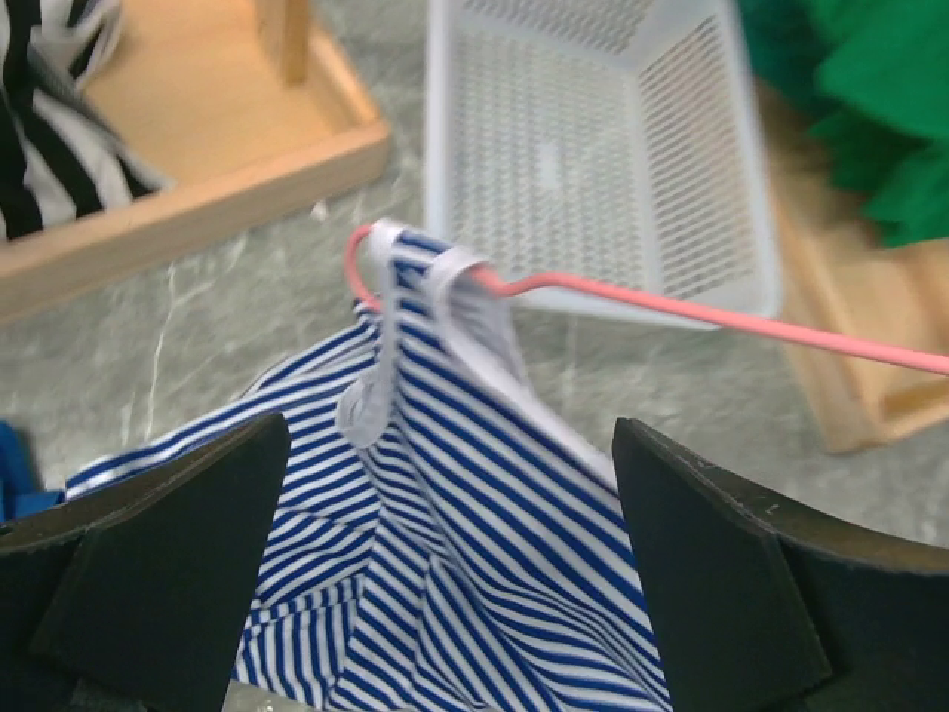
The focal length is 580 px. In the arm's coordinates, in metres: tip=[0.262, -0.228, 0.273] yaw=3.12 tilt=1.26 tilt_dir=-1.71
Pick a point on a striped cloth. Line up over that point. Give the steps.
Striped cloth: at (67, 169)
Where the gripper would land: (323, 514)
Offset right in the image ≈ -0.180 m
Offset up in the image ≈ 0.197 m
Image right, in the arm's axes = (cos(yaw), sin(yaw)) = (cos(3.12), sin(3.12)) = (-1.000, 0.022)
Image up, in the arm's axes = (-sin(yaw), cos(yaw)) = (-0.022, -1.000)
Move = offset right × image right + offset up × image up = -0.180 × (-1.000, 0.022) + 0.197 × (-0.022, -1.000) = (0.176, -0.201) m
Target = tip + move = (0.262, -0.228) + (0.176, -0.201) = (0.438, -0.429) m
Length of the move = √(0.176² + (-0.201)²) = 0.267 m
Lined up to begin with (within 0.02 m)? 0.267 ≥ 0.02, so no
